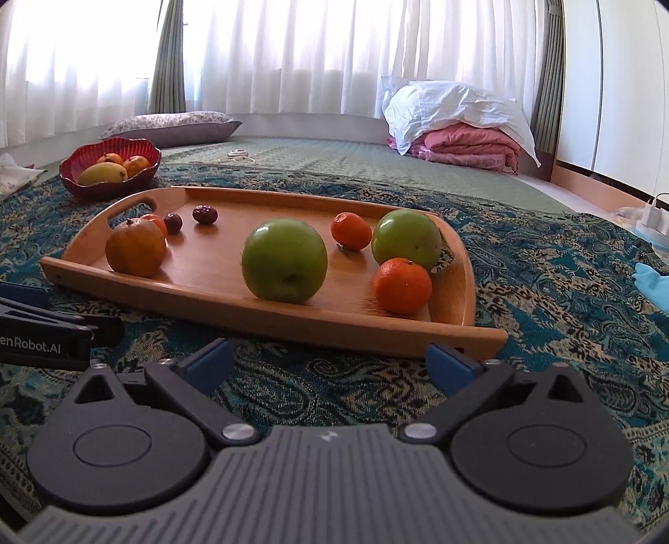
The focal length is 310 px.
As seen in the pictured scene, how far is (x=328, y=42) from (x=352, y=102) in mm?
380

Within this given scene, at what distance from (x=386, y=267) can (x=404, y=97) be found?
4.620 ft

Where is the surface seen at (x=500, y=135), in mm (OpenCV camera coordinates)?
(753, -588, 1156)

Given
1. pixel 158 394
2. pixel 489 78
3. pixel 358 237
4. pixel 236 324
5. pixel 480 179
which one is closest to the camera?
pixel 158 394

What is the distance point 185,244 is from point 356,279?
0.168 m

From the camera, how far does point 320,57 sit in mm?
1409

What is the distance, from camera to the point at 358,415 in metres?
0.142

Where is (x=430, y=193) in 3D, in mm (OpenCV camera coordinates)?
(200, -150, 599)

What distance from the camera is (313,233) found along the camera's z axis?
194mm

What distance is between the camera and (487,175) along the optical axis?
106.0cm

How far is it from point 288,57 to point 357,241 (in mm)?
1622

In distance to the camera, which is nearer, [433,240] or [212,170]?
[433,240]

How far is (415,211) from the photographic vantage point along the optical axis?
0.245 meters

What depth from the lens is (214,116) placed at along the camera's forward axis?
1.255 metres

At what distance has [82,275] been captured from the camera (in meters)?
0.185

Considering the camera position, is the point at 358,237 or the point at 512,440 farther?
the point at 358,237

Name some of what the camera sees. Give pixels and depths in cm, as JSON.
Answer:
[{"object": "tangerine", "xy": [402, 286], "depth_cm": 20.0}]

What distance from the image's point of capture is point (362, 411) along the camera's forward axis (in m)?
0.144
